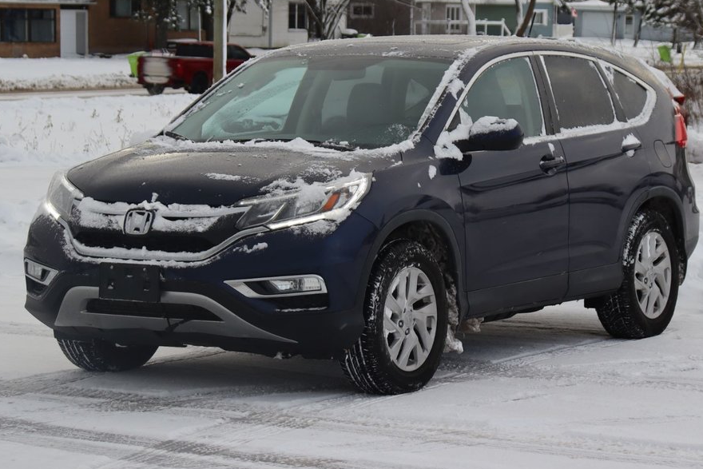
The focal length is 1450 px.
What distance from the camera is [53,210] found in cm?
701

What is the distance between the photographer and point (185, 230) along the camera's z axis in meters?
6.47

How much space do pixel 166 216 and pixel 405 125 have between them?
143 centimetres

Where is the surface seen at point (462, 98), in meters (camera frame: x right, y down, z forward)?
(0.58, -0.70, 7.49)

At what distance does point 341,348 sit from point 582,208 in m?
2.10

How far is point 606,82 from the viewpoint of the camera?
28.7 feet

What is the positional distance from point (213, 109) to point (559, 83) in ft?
6.50

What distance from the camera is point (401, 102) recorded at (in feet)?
24.6

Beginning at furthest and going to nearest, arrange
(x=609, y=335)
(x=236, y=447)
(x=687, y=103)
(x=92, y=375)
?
(x=687, y=103) → (x=609, y=335) → (x=92, y=375) → (x=236, y=447)

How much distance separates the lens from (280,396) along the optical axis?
6890 mm

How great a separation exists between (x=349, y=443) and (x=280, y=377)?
1527 mm

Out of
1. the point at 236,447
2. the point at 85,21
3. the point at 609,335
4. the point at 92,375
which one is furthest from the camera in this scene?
the point at 85,21

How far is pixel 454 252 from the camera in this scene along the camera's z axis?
282 inches

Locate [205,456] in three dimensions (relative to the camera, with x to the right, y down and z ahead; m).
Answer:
(-0.57, 0.87, 5.69)

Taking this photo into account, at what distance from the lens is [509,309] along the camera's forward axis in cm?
763

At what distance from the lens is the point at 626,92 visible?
8893 mm

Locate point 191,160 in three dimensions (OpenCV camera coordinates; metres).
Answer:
(-0.78, -0.36, 7.01)

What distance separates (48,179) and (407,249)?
10.9 metres

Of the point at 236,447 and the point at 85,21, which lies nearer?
the point at 236,447

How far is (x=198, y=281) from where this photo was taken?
21.0ft

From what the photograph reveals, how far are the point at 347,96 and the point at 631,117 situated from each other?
6.66 feet

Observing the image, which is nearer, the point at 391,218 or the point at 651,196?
the point at 391,218

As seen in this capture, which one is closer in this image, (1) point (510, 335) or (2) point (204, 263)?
(2) point (204, 263)
